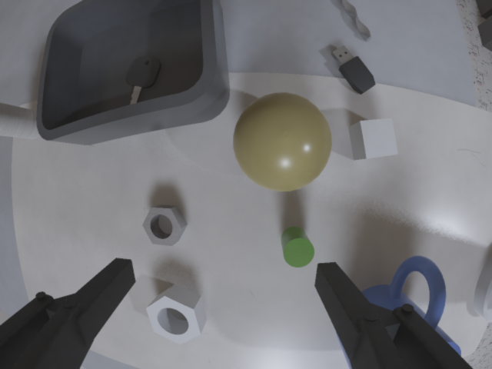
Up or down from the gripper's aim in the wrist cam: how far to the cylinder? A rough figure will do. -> 4 inches up
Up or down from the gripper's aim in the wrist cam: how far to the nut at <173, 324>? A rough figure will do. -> 3 inches down
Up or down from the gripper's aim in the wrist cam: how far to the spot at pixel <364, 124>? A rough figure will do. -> 3 inches up
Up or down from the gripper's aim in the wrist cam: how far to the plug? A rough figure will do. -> 4 inches up
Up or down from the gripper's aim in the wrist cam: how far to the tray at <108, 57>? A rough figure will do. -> 5 inches up
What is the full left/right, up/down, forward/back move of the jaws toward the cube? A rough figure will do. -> 3 inches to the right, 3 inches up and 1 inch forward
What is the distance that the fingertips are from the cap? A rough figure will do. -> ~2 inches
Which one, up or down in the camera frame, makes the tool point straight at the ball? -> Up
